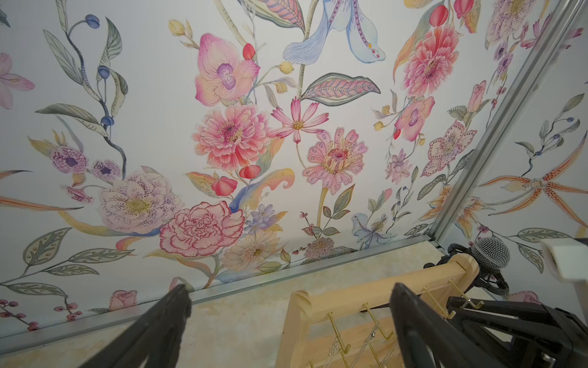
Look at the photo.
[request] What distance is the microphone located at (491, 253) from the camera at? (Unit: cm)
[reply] I'd say 36 cm.
